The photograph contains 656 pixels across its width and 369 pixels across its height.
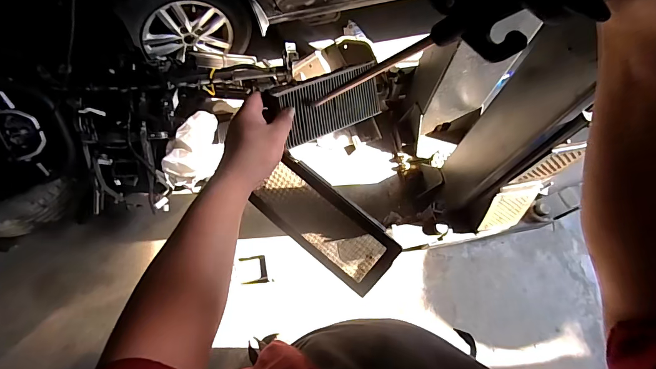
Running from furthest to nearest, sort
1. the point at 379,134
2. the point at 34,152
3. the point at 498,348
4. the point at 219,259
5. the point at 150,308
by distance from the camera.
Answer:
the point at 379,134, the point at 498,348, the point at 34,152, the point at 219,259, the point at 150,308

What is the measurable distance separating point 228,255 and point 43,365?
1.611 metres

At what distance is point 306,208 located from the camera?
1.552 ft

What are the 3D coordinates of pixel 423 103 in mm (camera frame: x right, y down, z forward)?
(417, -354, 1522)

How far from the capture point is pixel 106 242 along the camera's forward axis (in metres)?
1.483

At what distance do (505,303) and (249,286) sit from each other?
1071 millimetres

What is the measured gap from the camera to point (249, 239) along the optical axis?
138.3 cm

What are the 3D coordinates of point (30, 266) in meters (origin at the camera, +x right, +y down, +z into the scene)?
(-1.263, 0.349, 1.474)

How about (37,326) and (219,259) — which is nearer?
(219,259)

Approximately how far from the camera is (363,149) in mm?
1670

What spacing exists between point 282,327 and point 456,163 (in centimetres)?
93.3

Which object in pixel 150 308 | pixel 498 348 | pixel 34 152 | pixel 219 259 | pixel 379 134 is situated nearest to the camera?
pixel 150 308

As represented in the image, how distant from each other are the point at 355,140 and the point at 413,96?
1.096 feet

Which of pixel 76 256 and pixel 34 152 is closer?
pixel 34 152

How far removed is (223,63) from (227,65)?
2.7 cm

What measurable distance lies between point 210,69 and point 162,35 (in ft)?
0.873

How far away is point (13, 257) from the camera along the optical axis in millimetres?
1446

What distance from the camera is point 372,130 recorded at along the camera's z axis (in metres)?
1.689

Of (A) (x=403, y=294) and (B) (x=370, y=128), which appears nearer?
(A) (x=403, y=294)

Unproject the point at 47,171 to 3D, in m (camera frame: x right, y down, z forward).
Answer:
(-1.034, -0.047, 1.279)

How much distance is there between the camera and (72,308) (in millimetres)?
1485

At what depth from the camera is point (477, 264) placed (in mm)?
1505

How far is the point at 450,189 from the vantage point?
1340mm
